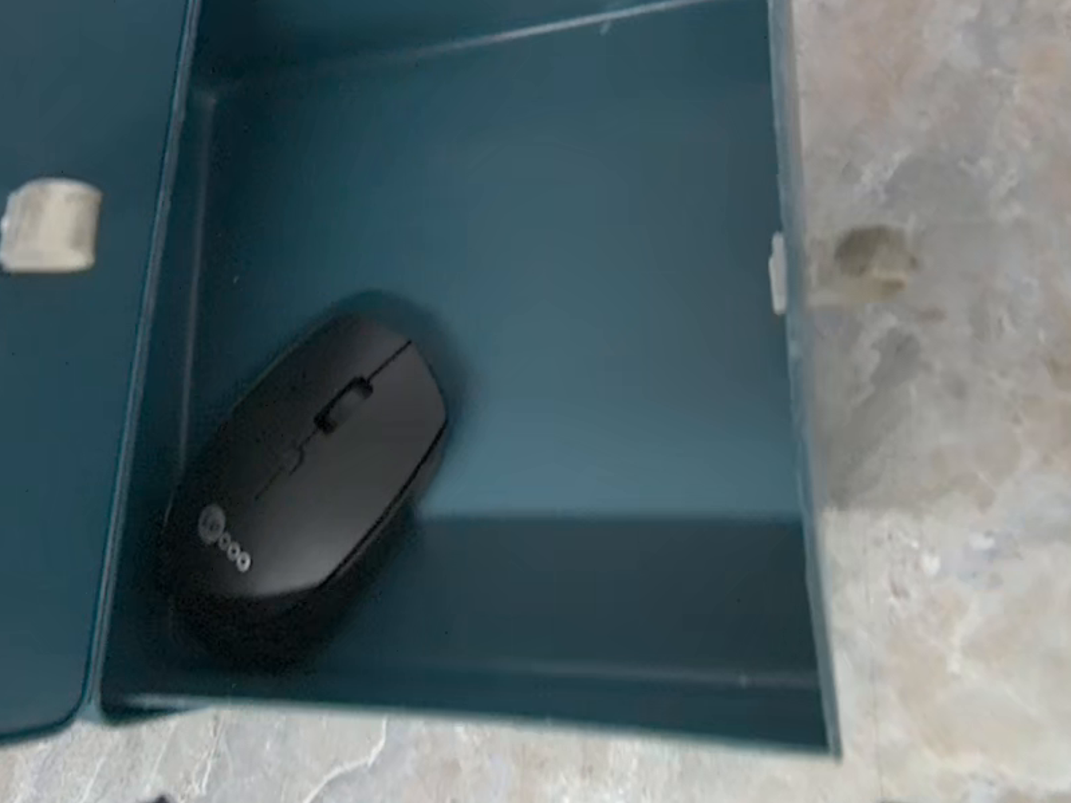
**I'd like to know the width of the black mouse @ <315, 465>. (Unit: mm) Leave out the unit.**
55

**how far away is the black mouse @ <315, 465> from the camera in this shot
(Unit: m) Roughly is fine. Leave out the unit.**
0.24

